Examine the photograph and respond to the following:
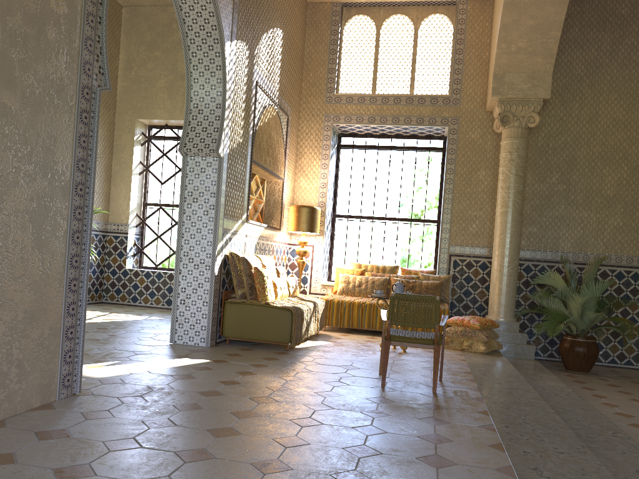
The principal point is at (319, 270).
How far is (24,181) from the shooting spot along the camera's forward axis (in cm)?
470

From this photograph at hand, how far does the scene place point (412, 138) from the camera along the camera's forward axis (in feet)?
47.0

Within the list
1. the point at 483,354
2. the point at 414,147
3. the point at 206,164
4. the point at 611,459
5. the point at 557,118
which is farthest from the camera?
the point at 414,147

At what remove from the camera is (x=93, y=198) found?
5603 millimetres

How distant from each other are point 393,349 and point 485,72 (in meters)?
7.17

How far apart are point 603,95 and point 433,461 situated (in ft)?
36.9

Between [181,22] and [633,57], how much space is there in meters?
9.99

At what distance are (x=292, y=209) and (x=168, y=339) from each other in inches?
182

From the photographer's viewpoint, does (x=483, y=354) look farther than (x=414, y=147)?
No

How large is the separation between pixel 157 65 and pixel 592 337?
40.8ft

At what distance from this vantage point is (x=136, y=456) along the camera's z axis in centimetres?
405

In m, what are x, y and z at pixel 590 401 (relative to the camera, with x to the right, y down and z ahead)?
(4.27, 2.08, 8.72)

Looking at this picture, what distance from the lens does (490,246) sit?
42.6 feet

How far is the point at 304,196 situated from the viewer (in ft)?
45.4

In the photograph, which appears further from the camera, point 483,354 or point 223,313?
point 483,354

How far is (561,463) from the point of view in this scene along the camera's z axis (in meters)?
4.61

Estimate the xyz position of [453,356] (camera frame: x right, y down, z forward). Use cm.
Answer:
(242, 156, 998)

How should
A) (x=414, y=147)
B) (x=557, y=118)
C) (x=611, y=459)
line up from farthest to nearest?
(x=414, y=147), (x=557, y=118), (x=611, y=459)

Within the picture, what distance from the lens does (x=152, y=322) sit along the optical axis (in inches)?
461

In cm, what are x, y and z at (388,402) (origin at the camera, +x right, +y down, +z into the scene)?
(78, 149, 623)

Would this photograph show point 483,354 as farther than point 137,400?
Yes

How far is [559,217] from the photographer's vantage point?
12.7m

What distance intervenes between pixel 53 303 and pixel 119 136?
10.8m
